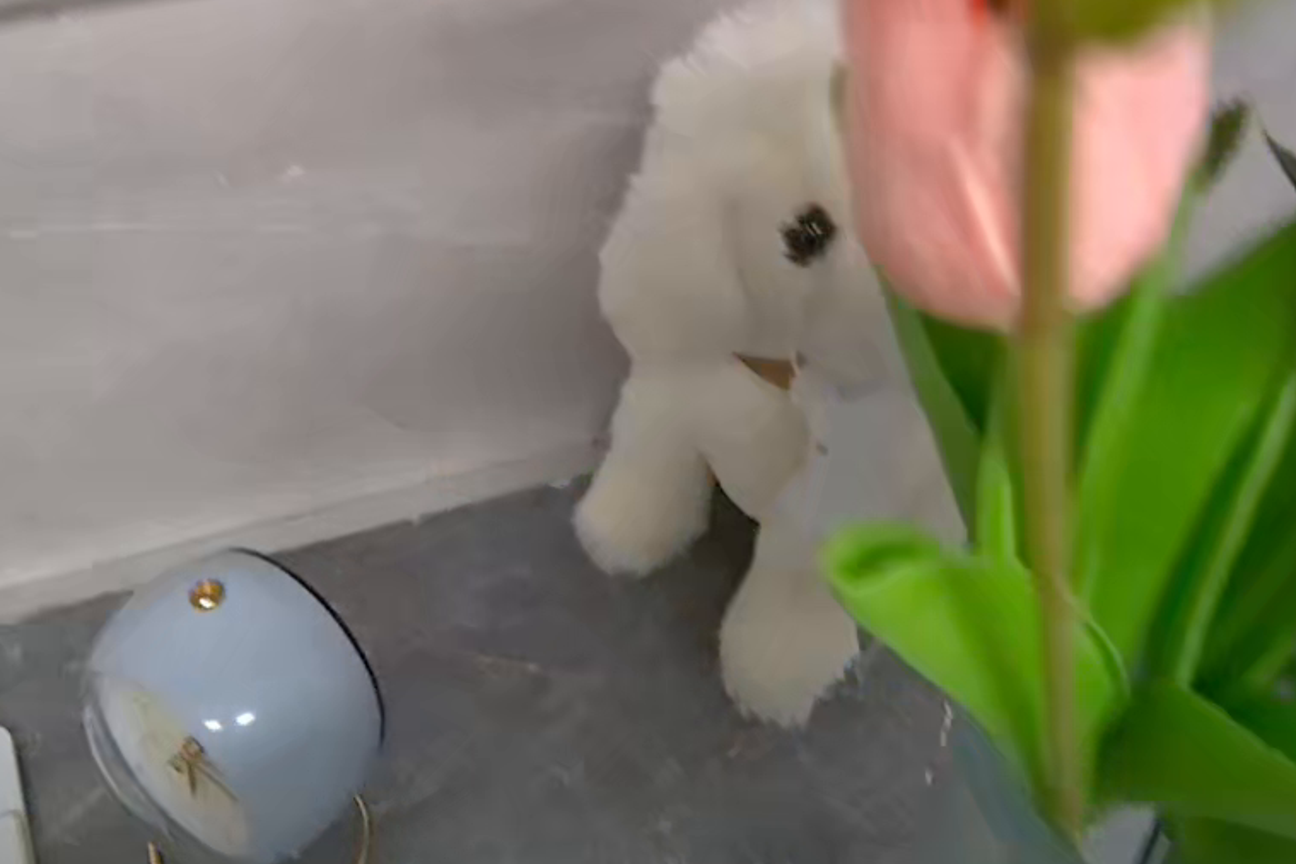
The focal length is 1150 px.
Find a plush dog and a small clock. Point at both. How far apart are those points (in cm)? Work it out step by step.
Plush dog: pixel (740, 340), depth ≈ 35.2 cm
Small clock: pixel (234, 718), depth ≈ 31.7 cm
Gap across the image ≈ 17.6 cm
Depth gap = 35.2 - 31.7 = 3.5 cm
Straight-line distance = √(gap across the image² + depth gap²) = √(17.6² + 3.5²) = 17.9 cm
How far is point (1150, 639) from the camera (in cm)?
15.3
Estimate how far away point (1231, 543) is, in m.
0.14
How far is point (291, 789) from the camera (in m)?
0.33
